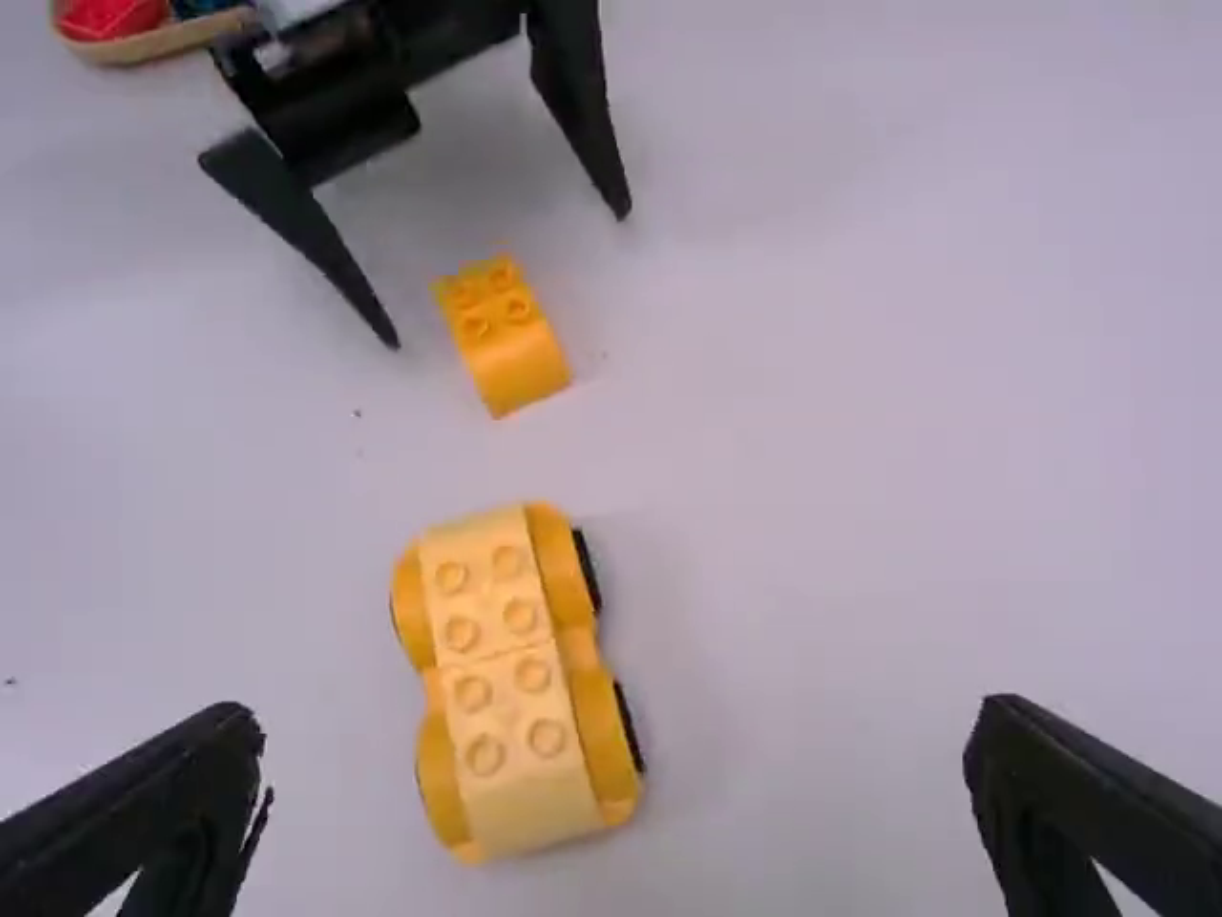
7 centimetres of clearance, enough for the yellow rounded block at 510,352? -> Yep.
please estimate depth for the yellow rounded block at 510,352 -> 26.0 centimetres.
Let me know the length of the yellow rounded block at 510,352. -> 5.6 centimetres.
